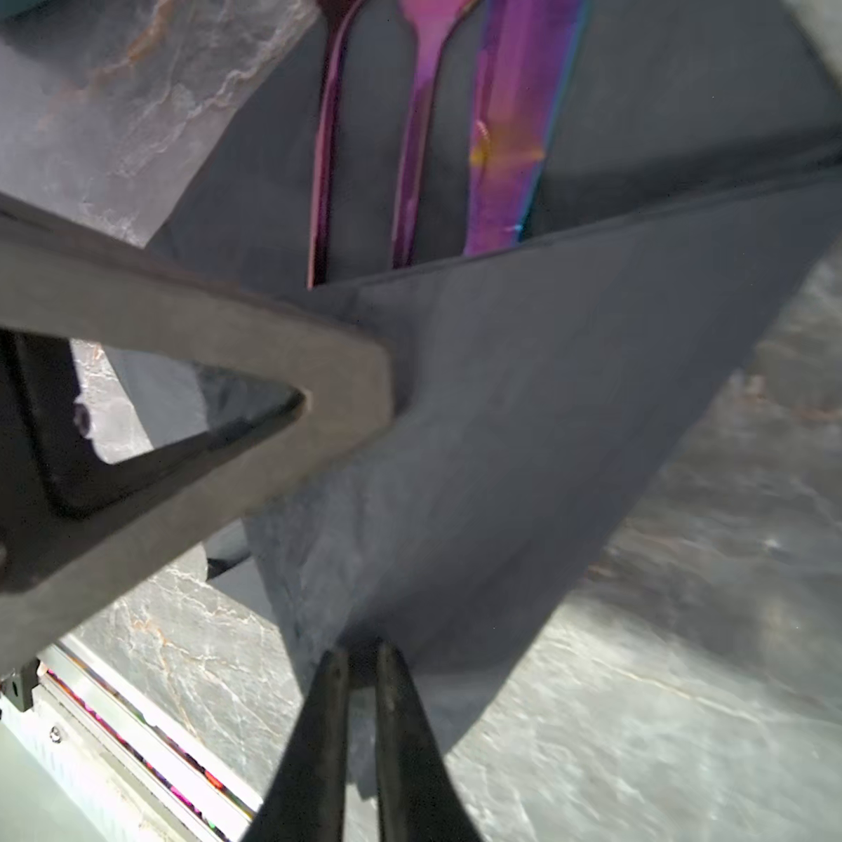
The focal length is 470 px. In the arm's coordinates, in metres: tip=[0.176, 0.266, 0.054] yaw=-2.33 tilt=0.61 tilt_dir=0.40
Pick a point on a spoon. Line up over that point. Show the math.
Spoon: pixel (317, 267)
Where the gripper would land: (354, 675)
Offset right in the image ≈ -0.036 m
Offset up in the image ≈ 0.075 m
Image right, in the arm's axes = (cos(yaw), sin(yaw)) = (cos(-2.33), sin(-2.33)) = (-0.688, -0.725)
Image up, in the arm's axes = (-sin(yaw), cos(yaw)) = (0.725, -0.688)
Move = offset right × image right + offset up × image up = -0.036 × (-0.688, -0.725) + 0.075 × (0.725, -0.688) = (0.079, -0.025) m
New position = tip + move = (0.176, 0.266) + (0.079, -0.025) = (0.255, 0.241) m
Distance to move = √(0.079² + (-0.025)²) = 0.083 m
Lined up to begin with (within 0.02 m)? 0.083 ≥ 0.02, so no
